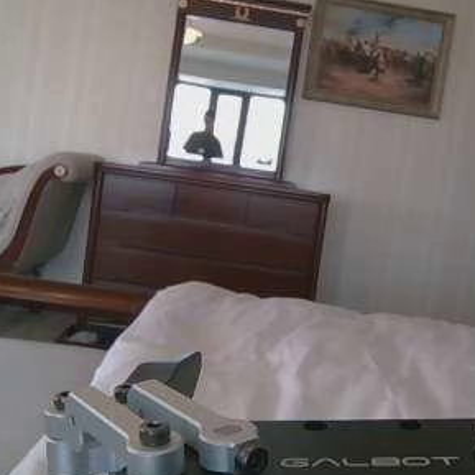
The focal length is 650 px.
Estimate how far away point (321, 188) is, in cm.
376.3
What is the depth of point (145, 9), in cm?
358.2
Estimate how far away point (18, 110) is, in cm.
355.6
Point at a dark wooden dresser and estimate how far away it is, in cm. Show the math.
Pixel: (168, 224)
Endpoints: (91, 222), (321, 247)
Apparent size = √((321 − 91)² + (247 − 222)²) = 231 px
Actual size ≈ 113.9 cm
Depth = focal length × actual size ÷ apparent size = 650 × 113.9 ÷ 231 = 320.5 cm
